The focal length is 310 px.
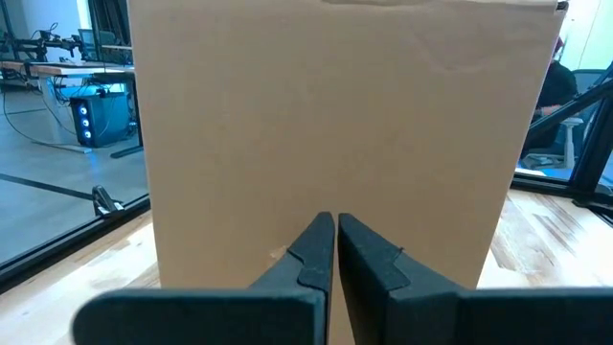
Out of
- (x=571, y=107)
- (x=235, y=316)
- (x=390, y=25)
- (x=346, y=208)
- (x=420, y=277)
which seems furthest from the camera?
(x=571, y=107)

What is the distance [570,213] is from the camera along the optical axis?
1.682 feet

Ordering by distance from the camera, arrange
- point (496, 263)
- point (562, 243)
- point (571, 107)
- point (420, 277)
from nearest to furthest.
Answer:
point (420, 277), point (496, 263), point (562, 243), point (571, 107)

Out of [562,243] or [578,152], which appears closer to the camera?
[562,243]

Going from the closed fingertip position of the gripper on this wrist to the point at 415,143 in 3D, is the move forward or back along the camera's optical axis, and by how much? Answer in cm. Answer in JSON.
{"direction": "forward", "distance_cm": 3.5}

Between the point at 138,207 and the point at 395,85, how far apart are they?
1.412 feet

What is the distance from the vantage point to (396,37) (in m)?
0.132

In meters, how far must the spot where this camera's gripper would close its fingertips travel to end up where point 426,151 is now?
0.065

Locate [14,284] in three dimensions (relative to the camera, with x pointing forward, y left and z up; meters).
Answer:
(0.310, 0.297, -0.109)

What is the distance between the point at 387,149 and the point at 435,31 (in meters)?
0.054

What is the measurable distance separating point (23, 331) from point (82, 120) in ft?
10.053

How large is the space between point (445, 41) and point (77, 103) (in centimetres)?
332.7

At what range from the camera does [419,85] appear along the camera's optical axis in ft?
0.448

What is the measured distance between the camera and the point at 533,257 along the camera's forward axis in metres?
0.397

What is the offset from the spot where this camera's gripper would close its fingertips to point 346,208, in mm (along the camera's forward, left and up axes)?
(49, -9, 2)

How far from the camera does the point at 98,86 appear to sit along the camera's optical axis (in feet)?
9.080

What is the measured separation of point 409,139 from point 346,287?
0.083m

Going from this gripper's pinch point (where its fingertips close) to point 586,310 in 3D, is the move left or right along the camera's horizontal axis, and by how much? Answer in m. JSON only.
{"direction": "right", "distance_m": 0.021}

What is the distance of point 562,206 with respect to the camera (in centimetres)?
53.8

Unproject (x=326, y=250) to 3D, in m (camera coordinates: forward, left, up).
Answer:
(0.075, -0.004, -0.018)

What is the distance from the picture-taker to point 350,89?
14.0 cm

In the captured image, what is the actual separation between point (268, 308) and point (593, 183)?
0.824 m

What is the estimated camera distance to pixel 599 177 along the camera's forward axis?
61.5 centimetres

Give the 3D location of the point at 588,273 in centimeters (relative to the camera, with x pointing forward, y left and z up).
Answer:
(37.4, -34.1, -11.9)

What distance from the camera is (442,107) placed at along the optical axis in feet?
0.455

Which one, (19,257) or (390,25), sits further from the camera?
(19,257)
